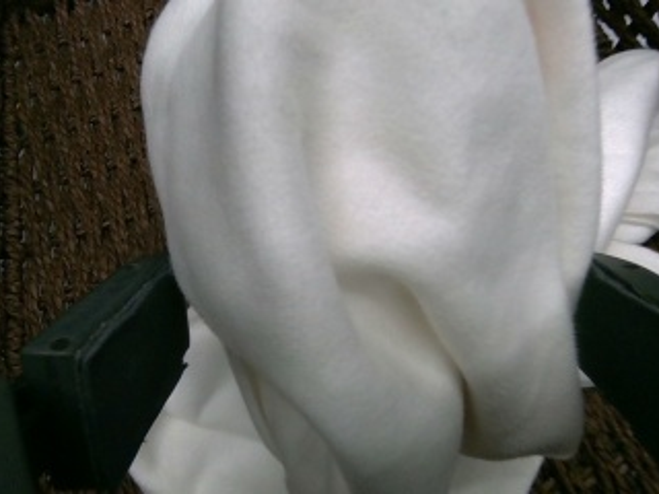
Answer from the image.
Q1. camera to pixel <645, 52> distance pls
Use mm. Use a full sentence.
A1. The distance from the camera to pixel <645, 52> is 146 mm.

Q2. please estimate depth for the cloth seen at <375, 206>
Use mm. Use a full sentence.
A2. Measured from the camera, the cloth seen at <375, 206> is 63 mm away.

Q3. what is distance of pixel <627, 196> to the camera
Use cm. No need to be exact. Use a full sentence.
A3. From the viewpoint of this photo, pixel <627, 196> is 13 cm away.

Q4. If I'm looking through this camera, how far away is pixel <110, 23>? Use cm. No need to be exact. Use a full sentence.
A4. The estimated depth of pixel <110, 23> from the camera is 21 cm.

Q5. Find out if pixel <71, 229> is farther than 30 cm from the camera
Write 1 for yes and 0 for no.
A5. 0

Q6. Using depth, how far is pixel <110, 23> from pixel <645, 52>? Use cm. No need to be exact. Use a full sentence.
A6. The straight-line distance between pixel <110, 23> and pixel <645, 52> is 22 cm.

